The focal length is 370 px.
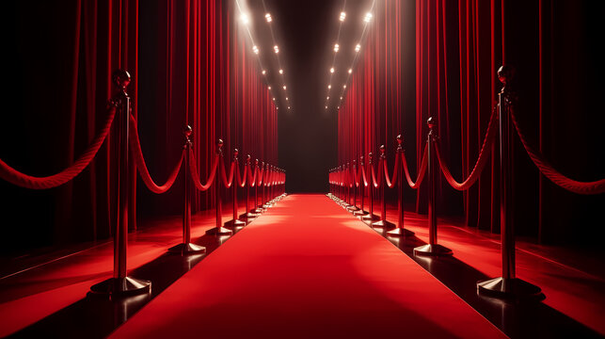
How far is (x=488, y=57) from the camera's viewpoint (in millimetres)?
4598

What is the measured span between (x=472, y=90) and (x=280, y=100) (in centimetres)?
1731

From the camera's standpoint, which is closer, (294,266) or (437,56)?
(294,266)

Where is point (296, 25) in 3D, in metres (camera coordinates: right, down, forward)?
(-0.18, -4.46, 11.61)

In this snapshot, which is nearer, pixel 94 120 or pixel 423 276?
pixel 423 276

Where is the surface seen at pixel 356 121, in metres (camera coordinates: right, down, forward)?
(2.09, -1.85, 14.59)

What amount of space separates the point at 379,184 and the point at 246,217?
226cm

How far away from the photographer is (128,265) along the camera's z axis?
2879mm

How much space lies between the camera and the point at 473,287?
88.9 inches

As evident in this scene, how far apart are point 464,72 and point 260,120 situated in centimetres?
1120

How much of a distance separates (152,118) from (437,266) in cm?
638

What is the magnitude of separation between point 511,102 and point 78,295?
275 centimetres

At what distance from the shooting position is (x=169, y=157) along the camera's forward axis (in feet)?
22.0

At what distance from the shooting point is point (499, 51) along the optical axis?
421 cm

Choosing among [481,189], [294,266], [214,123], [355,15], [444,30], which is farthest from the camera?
[355,15]

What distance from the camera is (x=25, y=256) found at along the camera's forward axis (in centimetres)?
310

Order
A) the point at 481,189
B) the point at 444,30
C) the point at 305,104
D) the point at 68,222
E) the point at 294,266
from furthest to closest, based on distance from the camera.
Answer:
the point at 305,104
the point at 444,30
the point at 481,189
the point at 68,222
the point at 294,266

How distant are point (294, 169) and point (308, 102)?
3.89m

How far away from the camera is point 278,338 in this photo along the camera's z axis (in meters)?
1.54

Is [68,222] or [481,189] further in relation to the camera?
[481,189]

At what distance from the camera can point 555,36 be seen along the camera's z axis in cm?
346

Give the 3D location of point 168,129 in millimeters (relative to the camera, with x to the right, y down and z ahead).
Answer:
(-2415, -723, 6758)

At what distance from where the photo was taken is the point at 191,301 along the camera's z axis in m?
2.03
